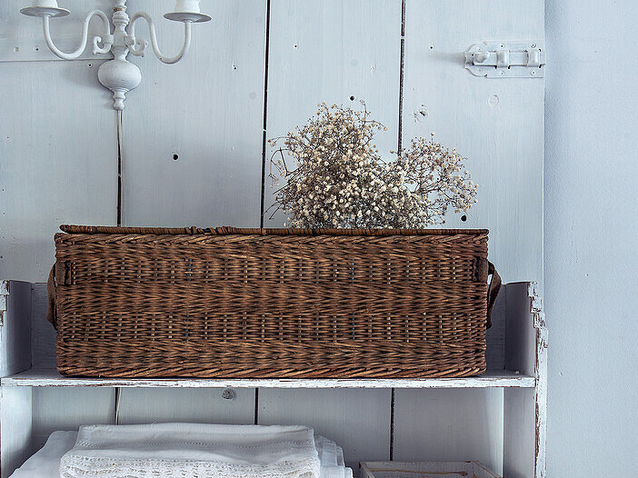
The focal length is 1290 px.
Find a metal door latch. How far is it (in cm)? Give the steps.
Location: (505, 60)
Endpoints: (465, 58), (545, 62)
Size in pixels = √((545 − 465)² + (62 − 58)²) = 80 px
True size ≈ 11.4 cm
Distance = focal length × true size / size in pixels = 1290 × 11.4 / 80 = 183.8 cm
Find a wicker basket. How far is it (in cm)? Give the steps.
Location: (270, 305)
Endpoints: (51, 301), (490, 305)
Size in pixels = √((490 − 51)² + (305 − 301)²) = 439 px
True size ≈ 55.4 cm
Distance = focal length × true size / size in pixels = 1290 × 55.4 / 439 = 162.8 cm
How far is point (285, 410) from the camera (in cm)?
186.2
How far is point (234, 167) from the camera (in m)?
1.844
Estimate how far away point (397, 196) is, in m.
1.641
